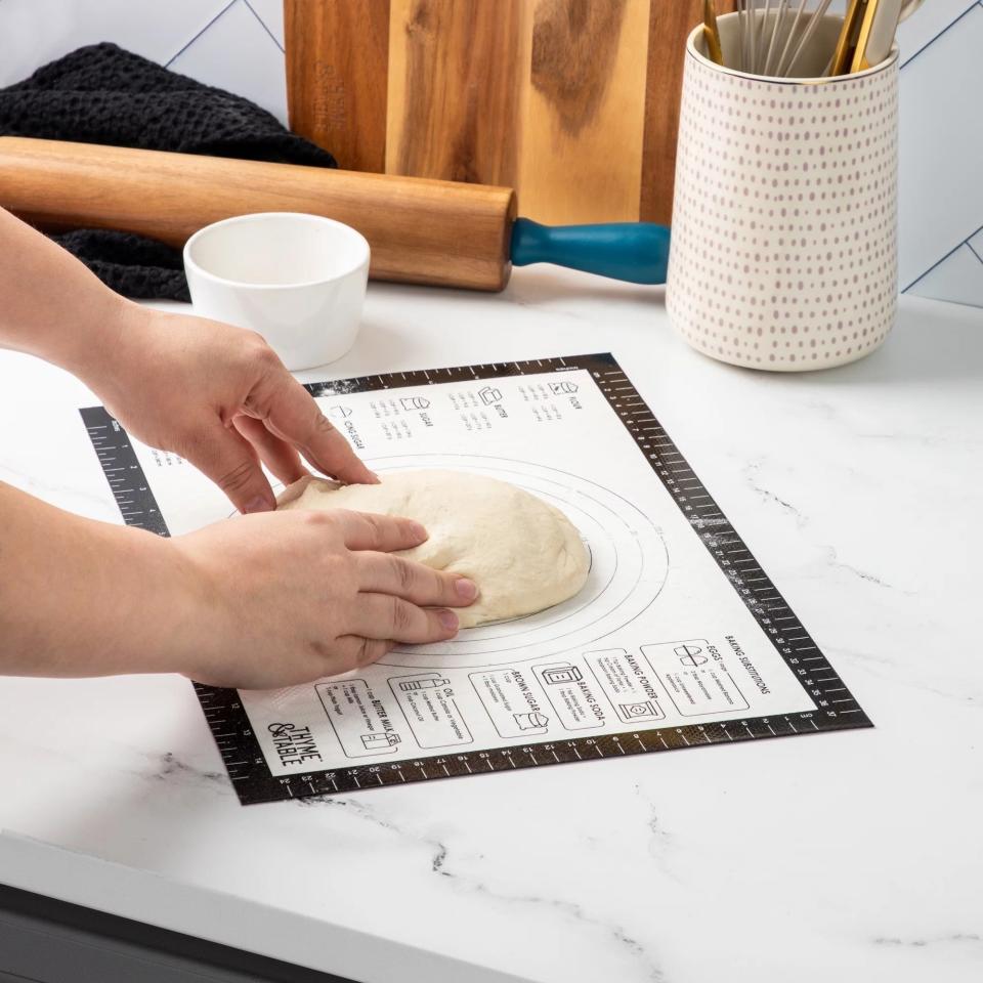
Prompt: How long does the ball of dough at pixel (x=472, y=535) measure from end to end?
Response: 5.8 inches

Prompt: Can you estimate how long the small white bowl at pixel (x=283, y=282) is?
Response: 4.3 inches

